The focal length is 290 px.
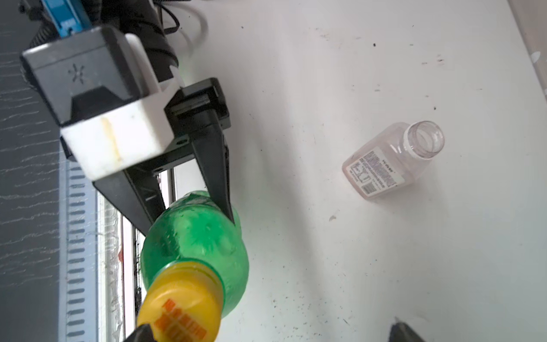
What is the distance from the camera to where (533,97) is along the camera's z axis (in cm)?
56.7

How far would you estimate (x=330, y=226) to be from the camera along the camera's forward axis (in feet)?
1.391

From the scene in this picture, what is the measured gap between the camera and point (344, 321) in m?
0.395

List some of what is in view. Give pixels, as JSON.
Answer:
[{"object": "clear bottle", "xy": [395, 159]}]

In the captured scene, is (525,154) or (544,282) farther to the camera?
(525,154)

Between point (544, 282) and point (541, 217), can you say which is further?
point (541, 217)

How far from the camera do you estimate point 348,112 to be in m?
0.477

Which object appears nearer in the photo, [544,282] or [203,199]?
[203,199]

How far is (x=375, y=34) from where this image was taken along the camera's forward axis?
1.736 feet

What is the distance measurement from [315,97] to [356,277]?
0.867 ft

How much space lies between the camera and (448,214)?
1.528 ft

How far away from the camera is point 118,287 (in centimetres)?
35.5

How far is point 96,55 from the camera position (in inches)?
3.85

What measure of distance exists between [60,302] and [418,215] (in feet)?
1.630

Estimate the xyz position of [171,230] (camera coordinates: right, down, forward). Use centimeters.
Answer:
(-5.4, 2.9, 15.4)

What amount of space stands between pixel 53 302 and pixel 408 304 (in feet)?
1.507

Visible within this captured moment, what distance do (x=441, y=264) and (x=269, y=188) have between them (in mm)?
285

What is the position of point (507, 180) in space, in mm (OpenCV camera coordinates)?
(404, 16, 504)
